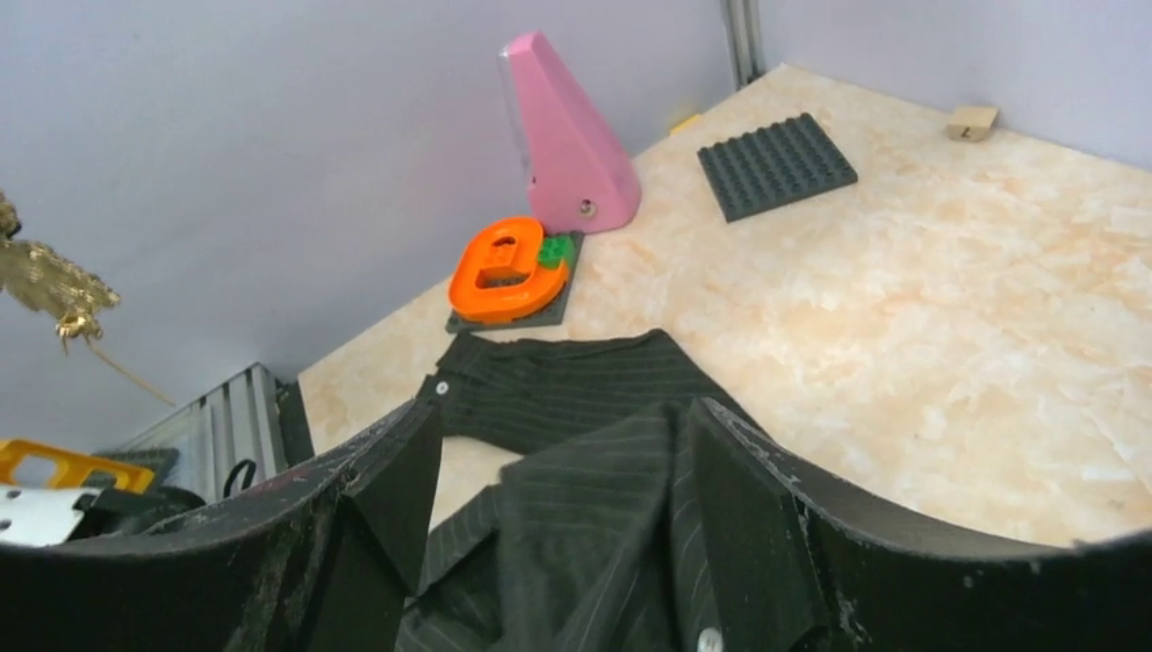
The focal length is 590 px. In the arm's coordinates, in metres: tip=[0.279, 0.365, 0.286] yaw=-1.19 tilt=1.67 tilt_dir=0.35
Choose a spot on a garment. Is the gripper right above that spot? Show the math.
Garment: at (565, 563)
Where the gripper would land: below the image
Gap right in the image ≈ -0.080 m
Gap up in the image ≈ 0.076 m
Image right, in the arm's axes = (cos(yaw), sin(yaw)) = (cos(-1.19), sin(-1.19)) = (0.372, -0.928)
Image up, in the arm's axes = (-sin(yaw), cos(yaw)) = (0.928, 0.372)
Move = gap right × image right + gap up × image up = -0.080 × (0.372, -0.928) + 0.076 × (0.928, 0.372) = (0.041, 0.103) m
New position = tip + move = (0.279, 0.365) + (0.041, 0.103) = (0.320, 0.468) m
Distance to move = √(0.041² + 0.103²) = 0.111 m
Lined up (within 0.02 m)? 0.111 ≥ 0.02, so no
